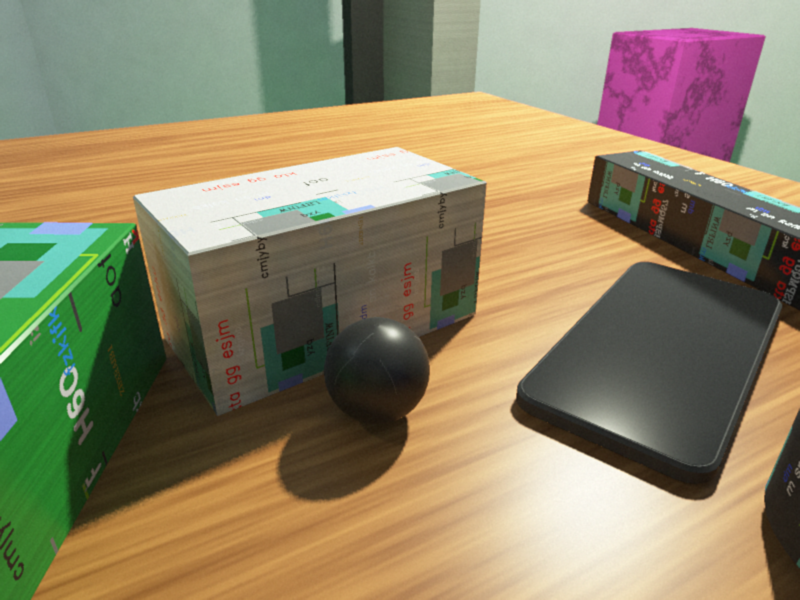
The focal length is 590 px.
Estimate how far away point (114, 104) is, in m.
2.778
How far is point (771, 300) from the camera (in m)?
0.297
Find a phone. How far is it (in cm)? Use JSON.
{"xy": [656, 369], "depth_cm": 24.5}
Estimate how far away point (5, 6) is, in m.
2.608
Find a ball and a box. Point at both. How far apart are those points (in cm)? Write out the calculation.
Ball: pixel (377, 370), depth ≈ 20.3 cm
Box: pixel (307, 264), depth ≈ 22.4 cm
Difference in the image plane ≈ 4.7 cm
Depth difference = 22.4 - 20.3 = 2.1 cm
Distance = √(difference in the image plane² + depth difference²) = √(4.7² + 2.1²) = 5.1 cm
